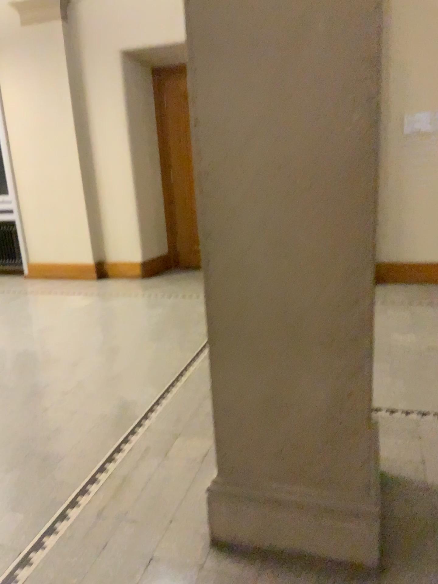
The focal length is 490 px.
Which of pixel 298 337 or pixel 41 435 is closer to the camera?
pixel 298 337

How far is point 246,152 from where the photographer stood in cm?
145

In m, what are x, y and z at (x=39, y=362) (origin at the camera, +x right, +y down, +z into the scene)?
(-1.38, 0.60, 3.75)

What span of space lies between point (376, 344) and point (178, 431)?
179 centimetres

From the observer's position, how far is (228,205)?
1.51 metres

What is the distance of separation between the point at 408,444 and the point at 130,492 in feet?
4.49

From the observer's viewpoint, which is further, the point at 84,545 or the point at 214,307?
the point at 84,545

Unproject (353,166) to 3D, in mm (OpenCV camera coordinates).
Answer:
(385, -338, 1381)

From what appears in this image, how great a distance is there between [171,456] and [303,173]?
164cm

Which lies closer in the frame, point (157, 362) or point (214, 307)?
point (214, 307)

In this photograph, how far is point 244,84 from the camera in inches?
55.3

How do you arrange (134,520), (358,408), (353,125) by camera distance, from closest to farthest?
(353,125) → (358,408) → (134,520)

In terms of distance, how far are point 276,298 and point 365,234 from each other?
33cm

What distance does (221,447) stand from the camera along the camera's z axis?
1736 millimetres

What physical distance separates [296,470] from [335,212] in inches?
34.9

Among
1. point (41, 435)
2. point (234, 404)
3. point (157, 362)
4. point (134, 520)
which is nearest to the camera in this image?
point (234, 404)

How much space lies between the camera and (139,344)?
4031mm

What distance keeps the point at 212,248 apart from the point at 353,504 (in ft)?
3.20

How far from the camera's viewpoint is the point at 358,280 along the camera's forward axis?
4.73 feet

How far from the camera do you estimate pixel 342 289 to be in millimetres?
1469

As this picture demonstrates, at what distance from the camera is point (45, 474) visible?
2.35 meters

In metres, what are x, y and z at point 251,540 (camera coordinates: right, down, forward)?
(0.12, 0.92, 1.76)

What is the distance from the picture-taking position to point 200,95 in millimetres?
1440
